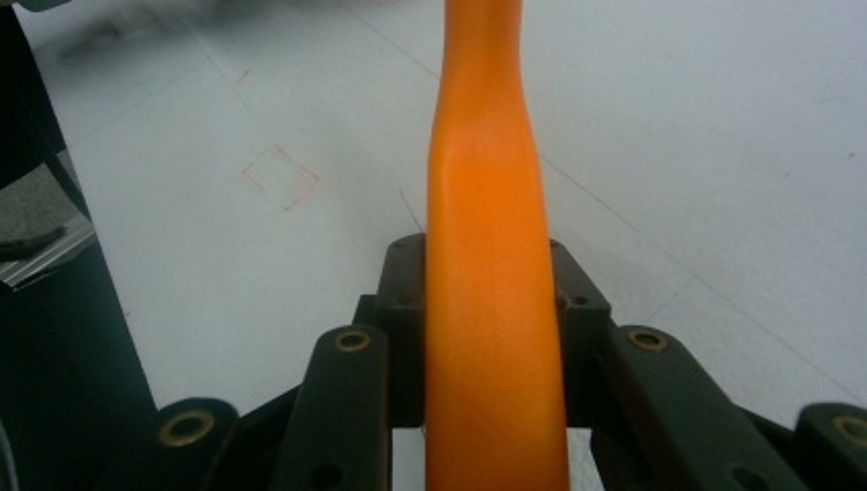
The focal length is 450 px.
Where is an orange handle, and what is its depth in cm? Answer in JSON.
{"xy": [495, 410], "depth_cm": 7.0}
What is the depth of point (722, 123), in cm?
19.6
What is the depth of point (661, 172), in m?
0.190
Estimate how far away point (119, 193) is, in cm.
25.3
